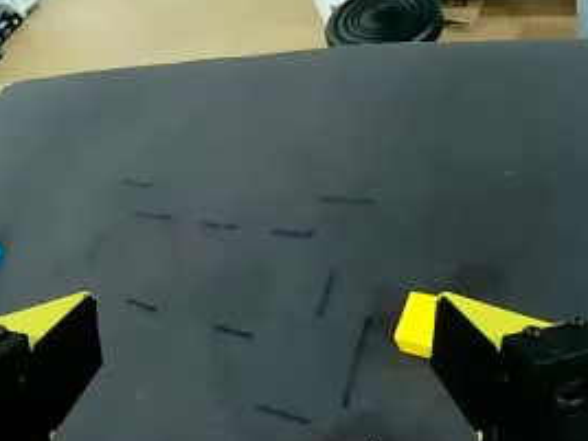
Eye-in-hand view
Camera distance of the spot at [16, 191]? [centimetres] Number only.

53.2

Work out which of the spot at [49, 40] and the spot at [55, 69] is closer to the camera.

spot at [55, 69]

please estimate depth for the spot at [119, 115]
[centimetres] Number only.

53.3

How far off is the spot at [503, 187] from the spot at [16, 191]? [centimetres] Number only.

55.9

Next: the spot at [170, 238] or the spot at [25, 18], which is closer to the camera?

spot at [170, 238]

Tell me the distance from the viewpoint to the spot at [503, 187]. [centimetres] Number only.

30.0

